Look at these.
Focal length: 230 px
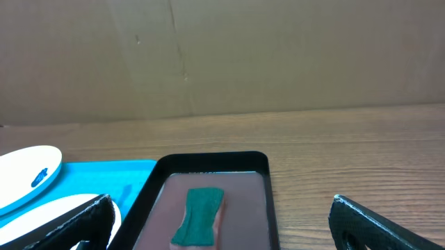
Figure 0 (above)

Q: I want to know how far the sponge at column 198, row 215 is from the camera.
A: approx. 0.293 m
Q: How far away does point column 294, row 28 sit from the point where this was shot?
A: approx. 0.512 m
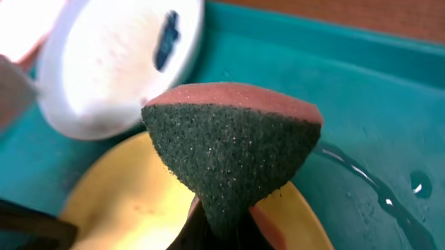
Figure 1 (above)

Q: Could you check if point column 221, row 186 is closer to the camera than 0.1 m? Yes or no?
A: yes
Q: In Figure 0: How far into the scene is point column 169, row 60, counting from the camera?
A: approx. 0.584 m
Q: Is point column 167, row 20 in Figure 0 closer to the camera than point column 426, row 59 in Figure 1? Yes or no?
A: no
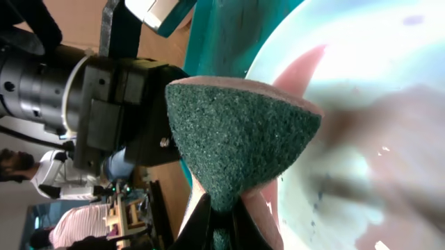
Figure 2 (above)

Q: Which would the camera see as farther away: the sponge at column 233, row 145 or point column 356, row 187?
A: point column 356, row 187
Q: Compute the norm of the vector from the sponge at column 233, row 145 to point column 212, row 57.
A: approx. 0.185 m
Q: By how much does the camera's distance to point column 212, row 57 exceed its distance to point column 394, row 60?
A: approx. 0.149 m
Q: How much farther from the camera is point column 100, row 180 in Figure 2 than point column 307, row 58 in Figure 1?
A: 2.114 m
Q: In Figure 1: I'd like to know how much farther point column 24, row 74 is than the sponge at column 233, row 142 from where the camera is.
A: approx. 0.048 m
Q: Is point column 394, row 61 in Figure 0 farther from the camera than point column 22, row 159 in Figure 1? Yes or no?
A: yes
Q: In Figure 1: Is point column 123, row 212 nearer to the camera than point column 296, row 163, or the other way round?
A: point column 296, row 163
